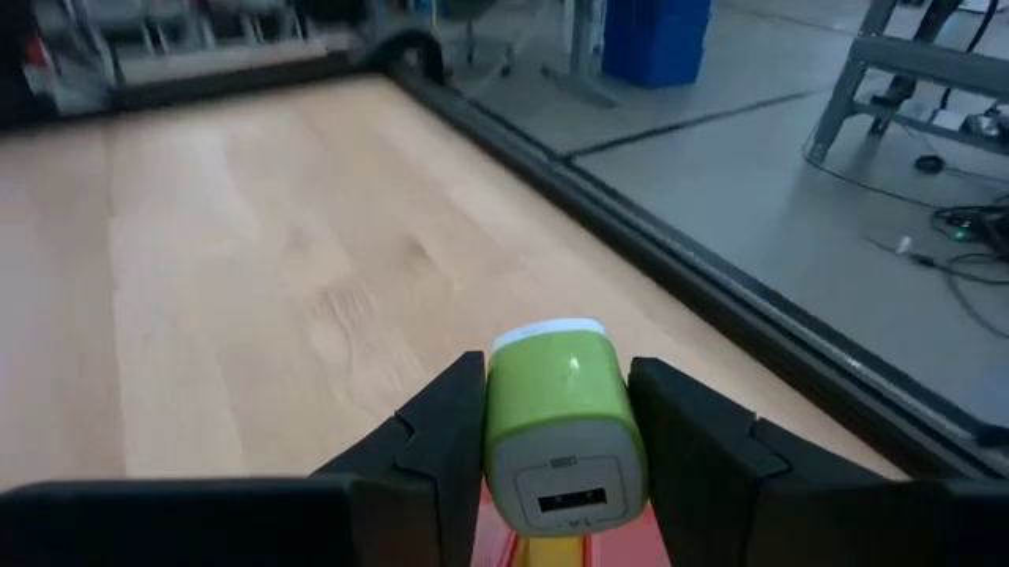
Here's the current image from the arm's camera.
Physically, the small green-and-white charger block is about 4 centimetres in length.
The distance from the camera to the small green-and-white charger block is 8 centimetres.
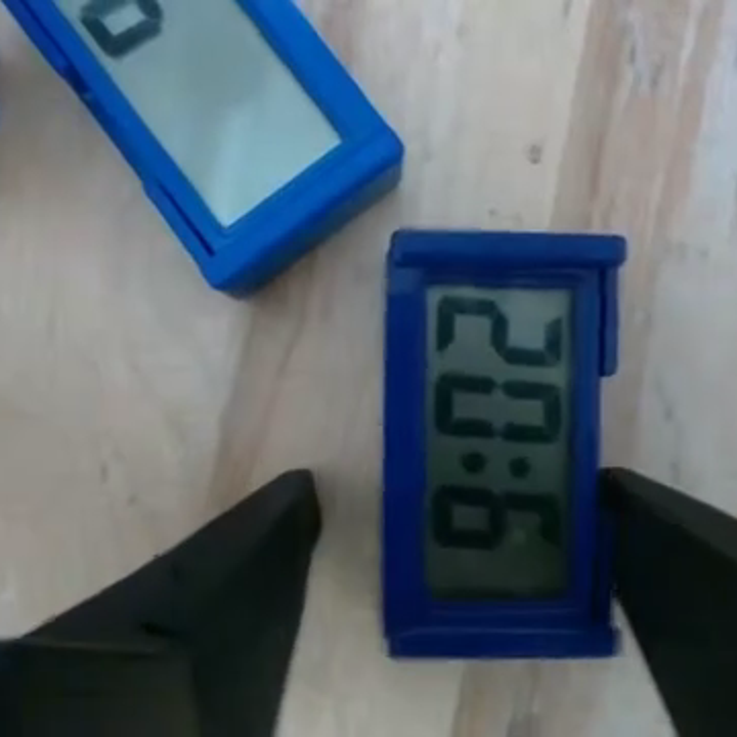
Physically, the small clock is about 6 centimetres in length.
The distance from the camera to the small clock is 9 centimetres.
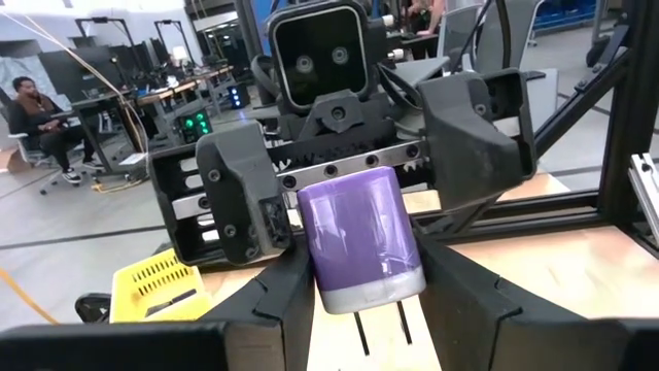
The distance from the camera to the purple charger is 9 centimetres.
